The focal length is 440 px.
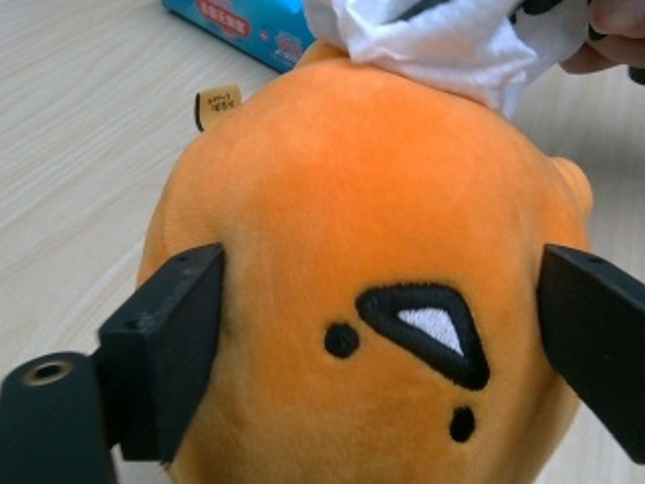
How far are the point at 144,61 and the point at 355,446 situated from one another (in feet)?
1.023

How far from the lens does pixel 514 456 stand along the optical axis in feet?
0.266

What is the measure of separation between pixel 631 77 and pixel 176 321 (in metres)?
0.226

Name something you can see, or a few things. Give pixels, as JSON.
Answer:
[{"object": "small tag", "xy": [218, 103]}]

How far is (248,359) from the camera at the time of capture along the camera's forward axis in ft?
0.263

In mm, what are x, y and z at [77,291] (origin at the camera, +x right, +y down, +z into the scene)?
(-101, 20, 185)

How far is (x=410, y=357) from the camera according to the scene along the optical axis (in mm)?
76

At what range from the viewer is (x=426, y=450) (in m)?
0.073

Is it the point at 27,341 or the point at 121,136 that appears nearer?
the point at 27,341

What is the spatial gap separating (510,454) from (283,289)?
0.052 m

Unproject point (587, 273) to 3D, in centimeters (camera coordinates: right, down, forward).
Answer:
(4.7, 0.6, 7.5)

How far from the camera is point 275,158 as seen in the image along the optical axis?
0.286 feet

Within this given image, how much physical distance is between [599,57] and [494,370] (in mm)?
169

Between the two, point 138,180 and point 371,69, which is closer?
point 371,69

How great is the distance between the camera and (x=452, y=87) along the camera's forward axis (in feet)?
0.353

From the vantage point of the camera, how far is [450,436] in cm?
7.4

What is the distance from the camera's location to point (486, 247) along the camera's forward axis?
82 mm

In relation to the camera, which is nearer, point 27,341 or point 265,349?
point 265,349
